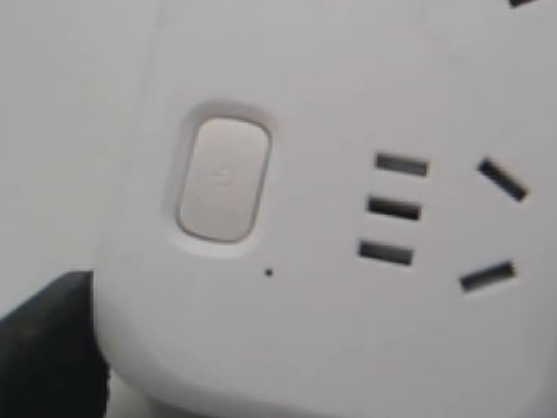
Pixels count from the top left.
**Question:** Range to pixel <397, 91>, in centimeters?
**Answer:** Looks like 10.7 cm.

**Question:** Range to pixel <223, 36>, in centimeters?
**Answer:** Looks like 11.2 cm.

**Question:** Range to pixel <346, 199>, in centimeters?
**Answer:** Looks like 10.6 cm.

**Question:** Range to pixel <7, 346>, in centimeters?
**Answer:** Looks like 10.0 cm.

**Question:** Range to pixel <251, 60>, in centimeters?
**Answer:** Looks like 11.1 cm.

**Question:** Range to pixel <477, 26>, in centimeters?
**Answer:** Looks like 10.7 cm.

